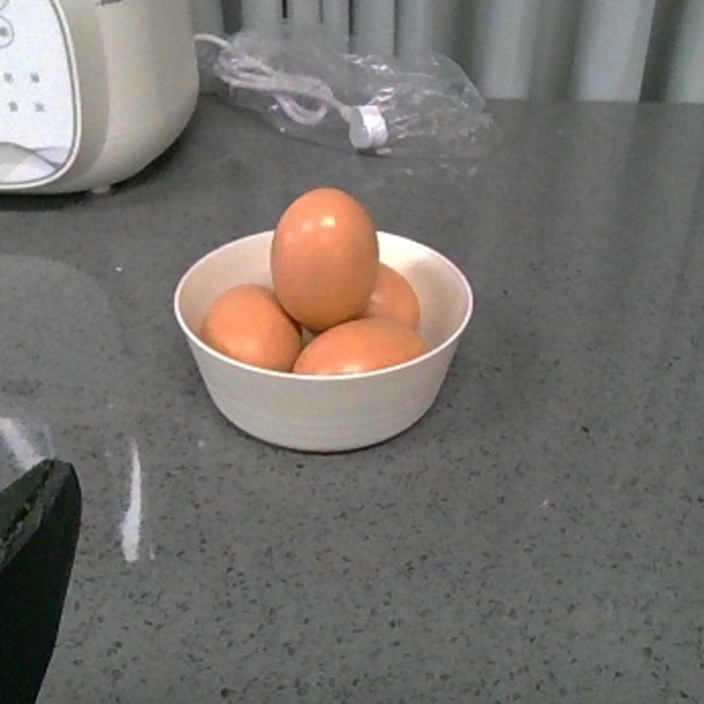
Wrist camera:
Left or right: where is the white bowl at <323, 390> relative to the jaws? Left
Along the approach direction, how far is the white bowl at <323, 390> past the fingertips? 0.156 m
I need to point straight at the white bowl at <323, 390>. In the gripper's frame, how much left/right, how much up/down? 0.010 m left; 0.101 m down
